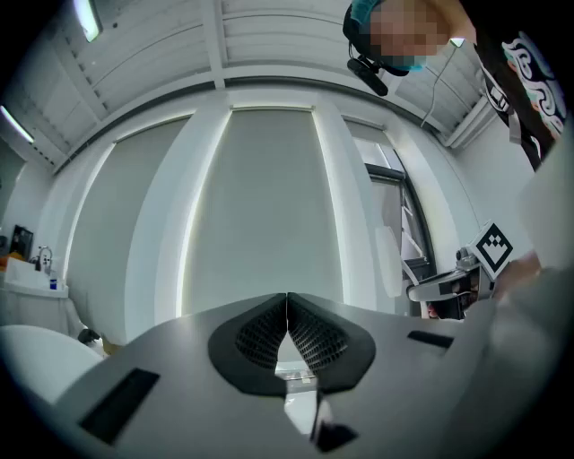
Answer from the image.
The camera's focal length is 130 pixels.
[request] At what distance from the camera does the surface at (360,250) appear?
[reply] 57.4 cm.
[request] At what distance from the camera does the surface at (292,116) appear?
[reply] 112.9 cm.
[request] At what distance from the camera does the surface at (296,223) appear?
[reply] 73.6 cm.
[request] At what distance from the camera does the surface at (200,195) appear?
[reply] 75.9 cm.
